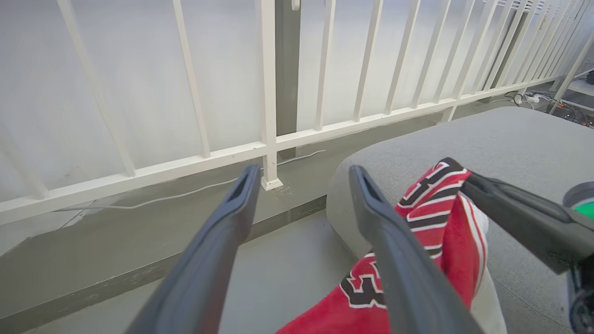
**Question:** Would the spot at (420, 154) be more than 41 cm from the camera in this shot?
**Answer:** yes

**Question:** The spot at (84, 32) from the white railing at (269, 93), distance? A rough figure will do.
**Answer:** about 50 cm

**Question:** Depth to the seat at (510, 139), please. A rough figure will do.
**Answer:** about 61 cm

